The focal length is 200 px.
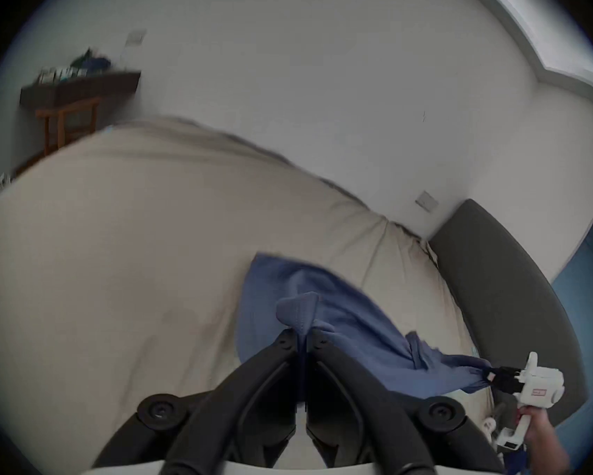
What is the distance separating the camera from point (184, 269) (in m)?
0.32

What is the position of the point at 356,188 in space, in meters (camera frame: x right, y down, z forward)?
(0.354, -0.293, 1.114)

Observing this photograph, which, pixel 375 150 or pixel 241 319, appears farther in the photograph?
pixel 375 150

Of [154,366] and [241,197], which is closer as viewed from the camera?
[154,366]

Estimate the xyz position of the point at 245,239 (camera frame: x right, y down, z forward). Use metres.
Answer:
(-0.122, 0.003, 0.463)

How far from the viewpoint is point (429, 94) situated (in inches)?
28.64

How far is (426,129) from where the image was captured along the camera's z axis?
0.85 metres

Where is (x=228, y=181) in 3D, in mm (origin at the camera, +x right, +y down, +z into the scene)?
(-226, -188, 623)

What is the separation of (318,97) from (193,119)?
0.69 metres

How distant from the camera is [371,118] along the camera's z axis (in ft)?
2.85

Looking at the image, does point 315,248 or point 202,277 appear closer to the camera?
point 202,277

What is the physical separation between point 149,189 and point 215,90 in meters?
0.76

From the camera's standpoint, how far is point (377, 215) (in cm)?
114.4

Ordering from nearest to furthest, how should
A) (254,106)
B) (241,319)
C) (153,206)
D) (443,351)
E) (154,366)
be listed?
(154,366), (241,319), (153,206), (443,351), (254,106)

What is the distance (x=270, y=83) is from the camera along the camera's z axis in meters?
0.80

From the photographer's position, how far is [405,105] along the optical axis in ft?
2.61

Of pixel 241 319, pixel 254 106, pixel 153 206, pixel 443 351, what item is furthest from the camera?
pixel 254 106

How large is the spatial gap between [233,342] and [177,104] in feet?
4.03

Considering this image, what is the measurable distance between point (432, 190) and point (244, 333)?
131.7 cm

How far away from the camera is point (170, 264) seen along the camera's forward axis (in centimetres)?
31.5

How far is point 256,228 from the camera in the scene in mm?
510

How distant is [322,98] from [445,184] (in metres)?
0.92

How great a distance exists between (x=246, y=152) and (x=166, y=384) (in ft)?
3.08
